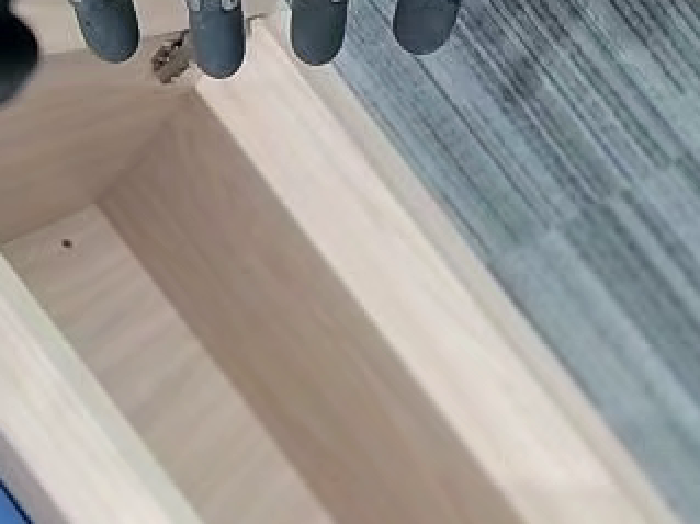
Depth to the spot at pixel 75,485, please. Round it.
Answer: 0.38 m, roughly.
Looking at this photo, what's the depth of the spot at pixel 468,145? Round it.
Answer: The depth is 0.69 m.
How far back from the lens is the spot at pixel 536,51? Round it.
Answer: Somewhere near 0.64 m.
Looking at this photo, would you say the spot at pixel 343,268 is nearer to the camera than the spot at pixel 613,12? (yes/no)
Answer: No.
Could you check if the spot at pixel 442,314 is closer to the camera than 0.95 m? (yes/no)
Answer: Yes.
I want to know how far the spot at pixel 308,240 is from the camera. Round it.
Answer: About 0.72 m.
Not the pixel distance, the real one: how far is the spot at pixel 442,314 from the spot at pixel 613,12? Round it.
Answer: About 0.30 m.
